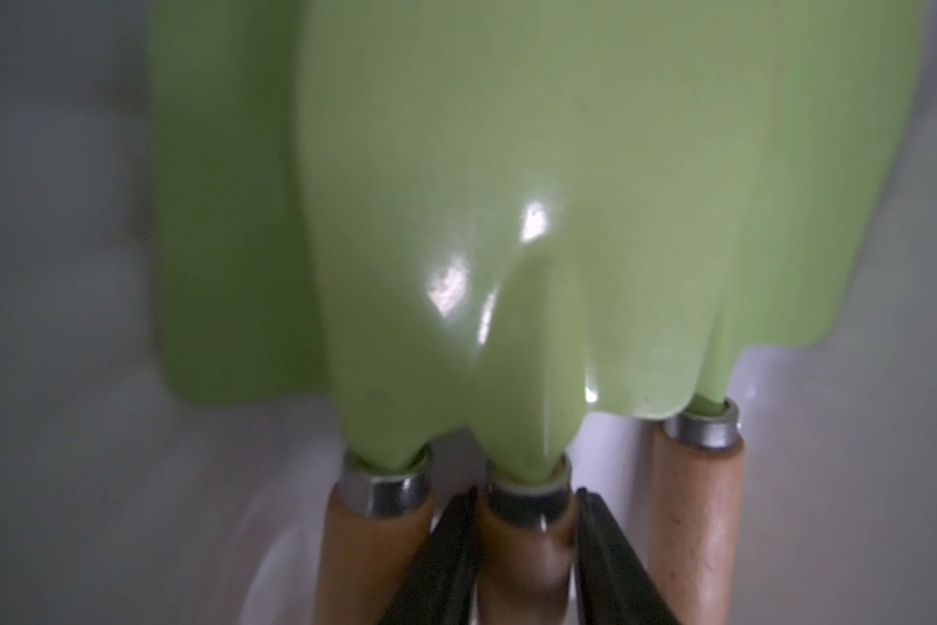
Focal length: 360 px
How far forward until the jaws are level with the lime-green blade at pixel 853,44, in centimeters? 1.5 centimeters.
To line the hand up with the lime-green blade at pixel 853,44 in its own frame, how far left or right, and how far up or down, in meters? 0.059 meters right; 0.099 meters up.
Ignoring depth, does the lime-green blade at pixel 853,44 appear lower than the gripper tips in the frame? No.
